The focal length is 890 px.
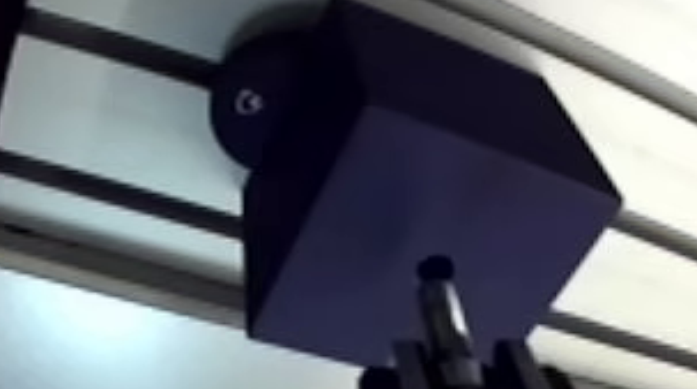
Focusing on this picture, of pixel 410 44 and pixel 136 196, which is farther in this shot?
pixel 136 196

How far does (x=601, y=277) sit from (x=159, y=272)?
6.44 inches

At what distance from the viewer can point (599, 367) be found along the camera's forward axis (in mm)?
355

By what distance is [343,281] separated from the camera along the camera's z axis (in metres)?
0.223

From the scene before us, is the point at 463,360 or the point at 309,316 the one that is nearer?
the point at 463,360

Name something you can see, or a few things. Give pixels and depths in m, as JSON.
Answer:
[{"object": "dark block", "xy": [419, 194], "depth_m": 0.211}]

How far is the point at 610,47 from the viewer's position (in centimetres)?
27.2

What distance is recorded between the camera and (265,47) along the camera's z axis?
25.3 cm

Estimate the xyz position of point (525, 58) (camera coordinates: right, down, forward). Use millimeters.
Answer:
(55, -43, 271)

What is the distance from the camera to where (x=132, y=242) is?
0.963ft

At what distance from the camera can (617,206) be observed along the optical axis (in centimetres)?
21.9

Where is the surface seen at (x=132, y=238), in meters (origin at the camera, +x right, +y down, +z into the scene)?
(-0.073, 0.014, 0.292)

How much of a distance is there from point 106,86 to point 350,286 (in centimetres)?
9.9

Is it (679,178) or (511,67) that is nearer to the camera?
(511,67)

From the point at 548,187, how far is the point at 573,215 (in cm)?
1.2

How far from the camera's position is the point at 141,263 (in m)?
0.298

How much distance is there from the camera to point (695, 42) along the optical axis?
0.275 meters

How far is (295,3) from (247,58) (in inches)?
0.85
